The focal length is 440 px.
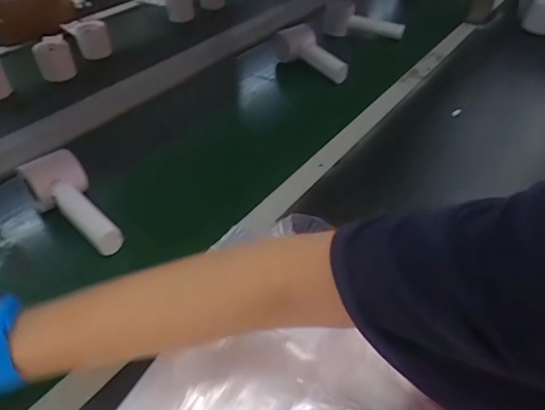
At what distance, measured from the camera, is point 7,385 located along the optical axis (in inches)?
9.77

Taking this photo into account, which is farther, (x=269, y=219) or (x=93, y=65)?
(x=269, y=219)

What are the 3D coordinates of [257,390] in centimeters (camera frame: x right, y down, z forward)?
(-1.1, 12.9, 30.5)

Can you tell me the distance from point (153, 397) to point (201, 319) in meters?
0.088

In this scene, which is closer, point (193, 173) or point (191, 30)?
point (193, 173)

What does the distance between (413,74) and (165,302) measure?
1.982 feet

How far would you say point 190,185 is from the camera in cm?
68.6

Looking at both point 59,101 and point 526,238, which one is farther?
point 59,101

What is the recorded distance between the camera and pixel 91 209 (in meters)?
0.449

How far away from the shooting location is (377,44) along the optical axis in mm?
857

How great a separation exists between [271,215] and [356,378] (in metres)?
0.601

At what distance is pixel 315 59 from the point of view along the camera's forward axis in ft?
2.258

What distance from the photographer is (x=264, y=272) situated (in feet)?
0.856

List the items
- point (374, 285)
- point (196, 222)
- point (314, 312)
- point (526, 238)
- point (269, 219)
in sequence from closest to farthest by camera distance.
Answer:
point (526, 238)
point (374, 285)
point (314, 312)
point (196, 222)
point (269, 219)

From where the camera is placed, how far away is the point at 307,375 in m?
0.328

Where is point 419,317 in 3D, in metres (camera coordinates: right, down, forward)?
(0.074, 0.057, 0.220)

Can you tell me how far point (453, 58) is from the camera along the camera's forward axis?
80.1cm

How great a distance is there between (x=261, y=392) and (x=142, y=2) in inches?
34.94

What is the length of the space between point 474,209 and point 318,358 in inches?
6.68

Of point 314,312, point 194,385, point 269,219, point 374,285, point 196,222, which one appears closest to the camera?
point 374,285

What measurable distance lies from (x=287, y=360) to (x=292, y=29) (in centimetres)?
54.1

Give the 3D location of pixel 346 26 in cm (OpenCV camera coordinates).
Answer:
(13.8, -33.0, 81.2)

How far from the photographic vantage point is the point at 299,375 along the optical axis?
32.9 centimetres
